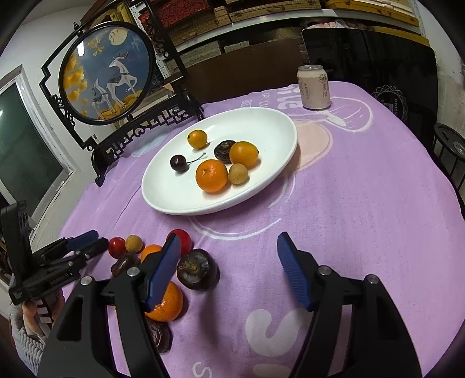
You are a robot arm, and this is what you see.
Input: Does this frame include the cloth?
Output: yes
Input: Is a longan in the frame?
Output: yes
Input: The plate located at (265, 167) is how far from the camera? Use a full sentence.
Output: The estimated depth of the plate located at (265, 167) from the camera is 23.3 centimetres.
